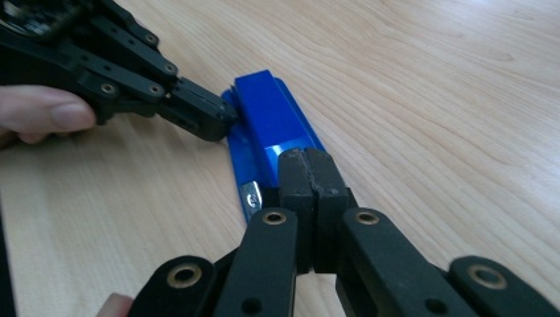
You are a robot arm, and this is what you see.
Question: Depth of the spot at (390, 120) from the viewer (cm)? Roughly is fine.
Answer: Its depth is about 19 cm.

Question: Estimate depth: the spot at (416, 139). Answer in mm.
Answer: Its depth is about 183 mm.

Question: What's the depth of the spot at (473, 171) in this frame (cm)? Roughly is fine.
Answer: Maybe 17 cm.

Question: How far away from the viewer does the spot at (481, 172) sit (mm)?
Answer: Close to 166 mm.

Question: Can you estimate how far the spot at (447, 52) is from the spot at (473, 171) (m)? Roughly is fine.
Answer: It comes to 0.12 m.

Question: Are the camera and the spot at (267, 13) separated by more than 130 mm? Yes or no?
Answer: yes

